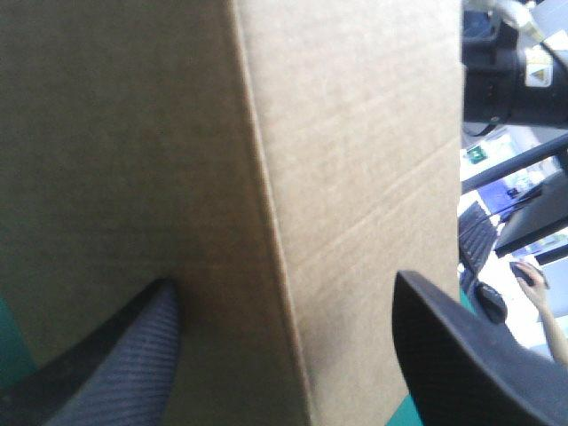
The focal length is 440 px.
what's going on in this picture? a brown cardboard box fills most of the close-up view, with two dark gripper fingers in front of it and a blurry background on the right with a computer mouse and part of someone's hand or arm.
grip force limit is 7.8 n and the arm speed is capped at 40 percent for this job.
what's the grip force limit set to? 7.8 n
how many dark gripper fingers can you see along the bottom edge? there are two dark gripper fingers at the bottom.
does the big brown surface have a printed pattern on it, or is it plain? it's plain brown with no print, just some faint lines across it.
Does the box located at <355, 160> fall at a range of less than 68 mm from the camera? True or false? False
